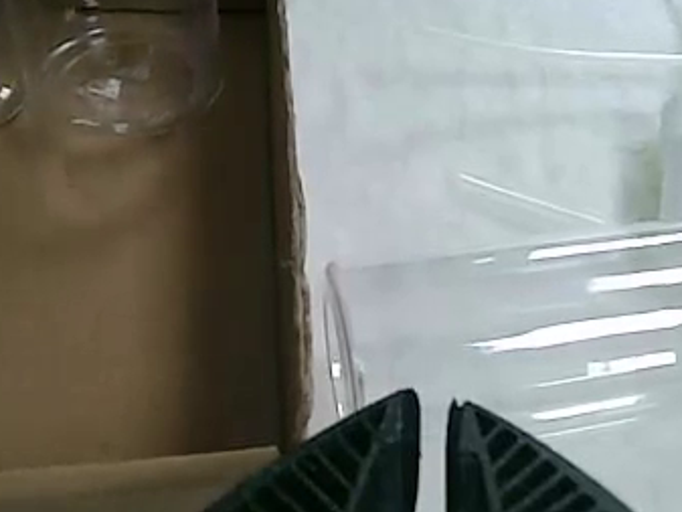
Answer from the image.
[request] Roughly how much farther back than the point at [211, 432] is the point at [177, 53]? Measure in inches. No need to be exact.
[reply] 2 in more distance.
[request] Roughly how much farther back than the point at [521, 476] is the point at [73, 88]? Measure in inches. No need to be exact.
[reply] 5 in more distance.
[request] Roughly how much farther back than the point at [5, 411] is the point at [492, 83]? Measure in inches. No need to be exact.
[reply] 2 in more distance.
